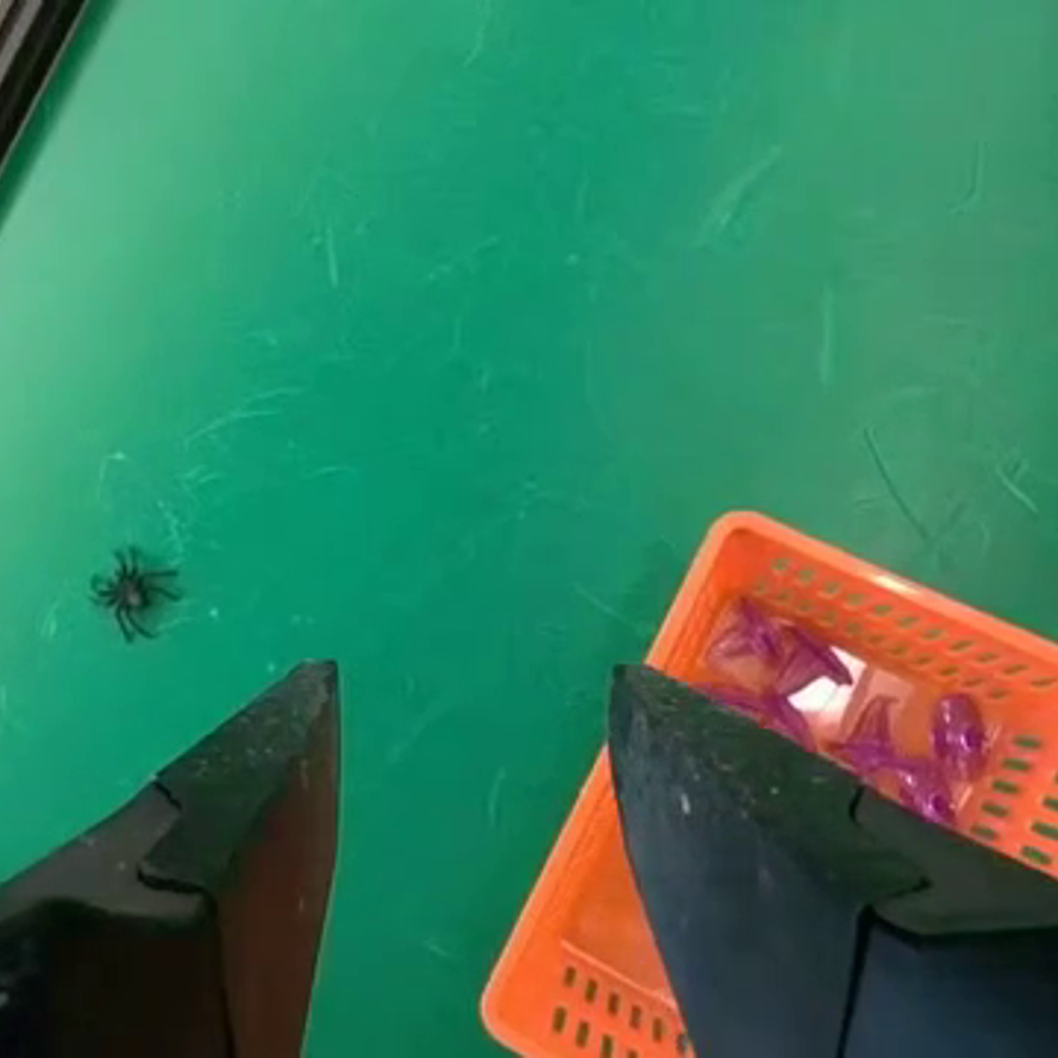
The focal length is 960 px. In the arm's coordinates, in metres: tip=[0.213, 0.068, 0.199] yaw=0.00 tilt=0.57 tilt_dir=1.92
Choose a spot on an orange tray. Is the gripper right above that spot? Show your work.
Orange tray: at (1044, 683)
Going straight down, the gripper lands at: (562, 709)
Error right in the picture ≈ 0.125 m
Error up in the picture ≈ 0.006 m
Picture right, in the arm's axes = (cos(yaw), sin(yaw)) = (cos(0.00), sin(0.00)) = (1.000, 0.000)
Picture up, in the arm's axes = (-sin(yaw), cos(yaw)) = (0.000, 1.000)
Move = error right × picture right + error up × picture up = 0.125 × (1.000, 0.000) + 0.006 × (0.000, 1.000) = (0.125, 0.006) m
New position = tip + move = (0.213, 0.068) + (0.125, 0.006) = (0.338, 0.074) m
Distance to move = √(0.125² + 0.006²) = 0.125 m
Lined up (within 0.02 m)? 0.125 ≥ 0.02, so no
